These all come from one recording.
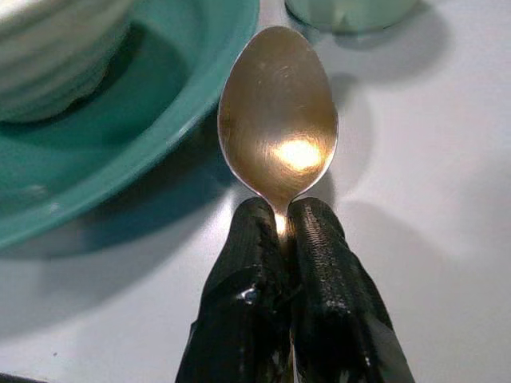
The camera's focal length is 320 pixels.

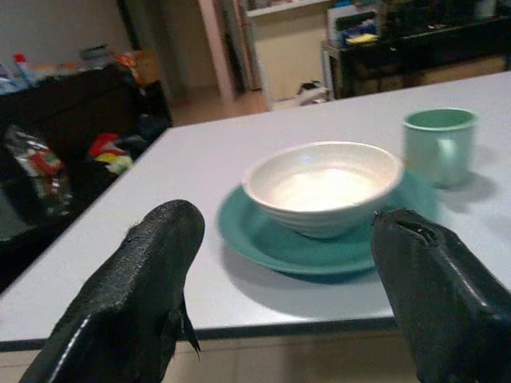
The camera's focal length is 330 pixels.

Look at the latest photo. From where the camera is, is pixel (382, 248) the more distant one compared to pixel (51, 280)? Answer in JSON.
{"estimate": false}

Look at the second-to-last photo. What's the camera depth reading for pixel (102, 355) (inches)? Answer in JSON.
{"estimate_in": 4.0}

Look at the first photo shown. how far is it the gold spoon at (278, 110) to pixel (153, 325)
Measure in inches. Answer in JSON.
{"estimate_in": 3.2}

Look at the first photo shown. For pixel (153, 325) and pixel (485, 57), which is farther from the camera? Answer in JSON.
{"estimate": "pixel (485, 57)"}

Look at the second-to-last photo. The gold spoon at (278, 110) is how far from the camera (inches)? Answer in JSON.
{"estimate_in": 4.4}

